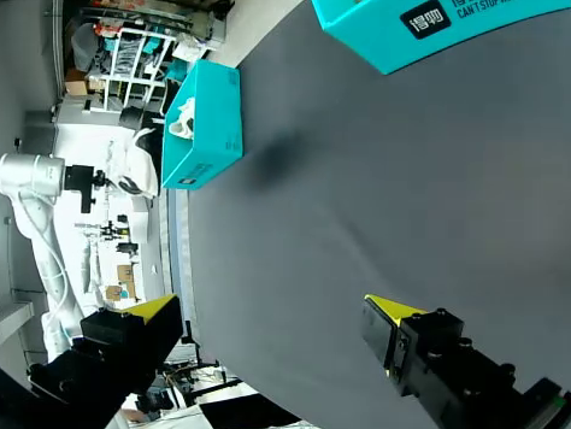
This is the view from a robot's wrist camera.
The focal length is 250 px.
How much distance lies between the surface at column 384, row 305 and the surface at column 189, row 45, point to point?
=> 145.5 in
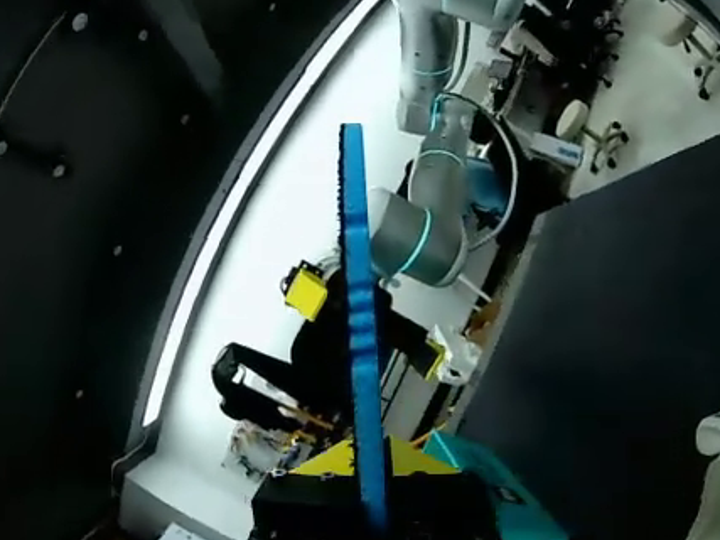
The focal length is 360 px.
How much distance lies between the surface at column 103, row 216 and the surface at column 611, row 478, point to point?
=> 128.8 in
